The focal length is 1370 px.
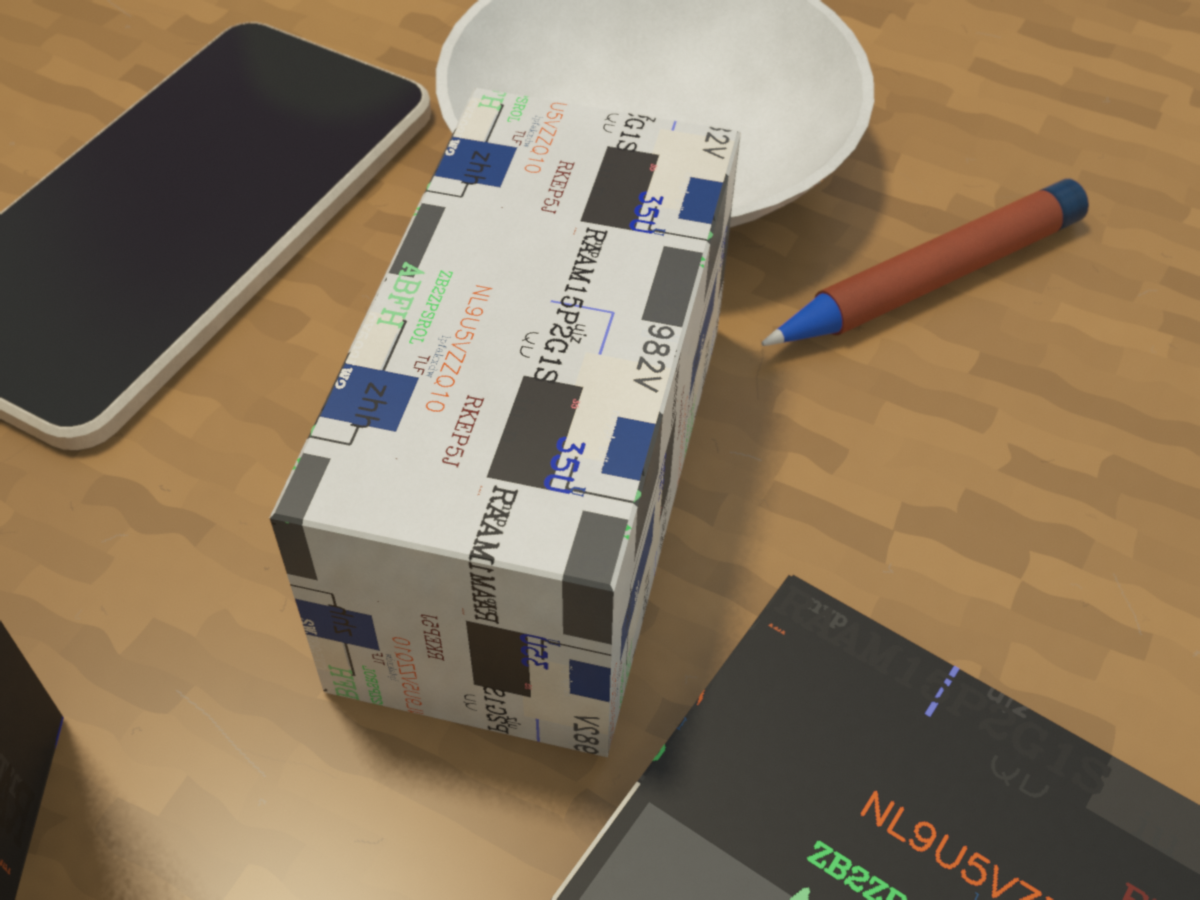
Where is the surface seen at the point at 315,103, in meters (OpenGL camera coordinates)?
(-0.085, 0.103, -0.409)

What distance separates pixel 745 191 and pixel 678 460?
0.107 metres

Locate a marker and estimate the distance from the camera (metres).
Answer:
[936, 262], 0.366 metres

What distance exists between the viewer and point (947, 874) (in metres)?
0.259

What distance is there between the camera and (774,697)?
281 millimetres

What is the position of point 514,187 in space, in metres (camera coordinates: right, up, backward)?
(-0.019, 0.057, -0.299)

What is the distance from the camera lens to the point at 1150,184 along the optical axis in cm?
40.3

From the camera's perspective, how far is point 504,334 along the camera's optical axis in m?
0.272

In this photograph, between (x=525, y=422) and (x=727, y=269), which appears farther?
(x=727, y=269)

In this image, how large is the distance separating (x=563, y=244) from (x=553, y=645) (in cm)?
8.6

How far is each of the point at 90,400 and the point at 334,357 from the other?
2.40 inches

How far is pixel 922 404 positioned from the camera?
0.351m

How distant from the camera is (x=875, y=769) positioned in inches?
10.71

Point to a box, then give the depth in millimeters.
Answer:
(515, 422), 259 millimeters

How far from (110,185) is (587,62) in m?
0.147

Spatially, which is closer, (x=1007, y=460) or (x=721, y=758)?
(x=721, y=758)

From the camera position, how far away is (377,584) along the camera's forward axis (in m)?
0.255

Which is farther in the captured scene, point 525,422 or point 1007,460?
point 1007,460

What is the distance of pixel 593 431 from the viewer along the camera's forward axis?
0.257m
